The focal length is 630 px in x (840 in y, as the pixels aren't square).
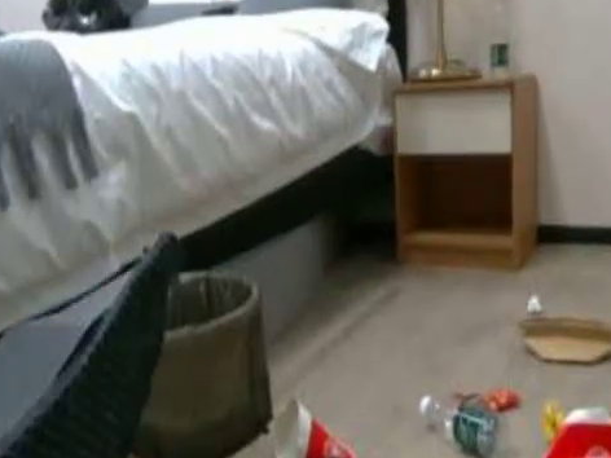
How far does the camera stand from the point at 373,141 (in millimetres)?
1855

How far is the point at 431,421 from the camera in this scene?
107.6cm

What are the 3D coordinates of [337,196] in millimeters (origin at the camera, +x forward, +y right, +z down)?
(1829, 98, -70)

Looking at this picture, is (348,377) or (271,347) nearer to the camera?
(348,377)

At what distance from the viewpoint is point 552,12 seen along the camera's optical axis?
187.0cm

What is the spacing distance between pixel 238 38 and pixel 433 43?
33.43 inches

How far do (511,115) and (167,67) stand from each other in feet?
3.13

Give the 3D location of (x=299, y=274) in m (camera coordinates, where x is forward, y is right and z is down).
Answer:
(1.687, -0.009, 0.093)

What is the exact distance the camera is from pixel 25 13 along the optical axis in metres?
3.09

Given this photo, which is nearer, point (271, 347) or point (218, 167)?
point (218, 167)

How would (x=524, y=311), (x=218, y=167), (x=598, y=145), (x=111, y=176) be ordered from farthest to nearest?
(x=598, y=145), (x=524, y=311), (x=218, y=167), (x=111, y=176)

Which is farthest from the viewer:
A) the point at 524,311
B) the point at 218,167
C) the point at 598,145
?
the point at 598,145

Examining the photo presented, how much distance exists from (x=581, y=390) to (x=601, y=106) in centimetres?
96.3

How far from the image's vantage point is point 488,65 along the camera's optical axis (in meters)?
1.97

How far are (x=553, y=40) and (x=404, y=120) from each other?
51.2 cm

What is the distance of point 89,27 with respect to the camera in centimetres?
212.9

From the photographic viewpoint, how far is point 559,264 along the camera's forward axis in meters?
1.78

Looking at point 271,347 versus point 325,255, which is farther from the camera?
point 325,255

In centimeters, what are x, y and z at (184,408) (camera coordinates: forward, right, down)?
(77.3, -14.2, 16.2)

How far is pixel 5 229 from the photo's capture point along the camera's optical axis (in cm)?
94.2

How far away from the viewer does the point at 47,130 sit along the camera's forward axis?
3.283ft

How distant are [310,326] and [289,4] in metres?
0.77

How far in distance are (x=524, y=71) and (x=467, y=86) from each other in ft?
1.06
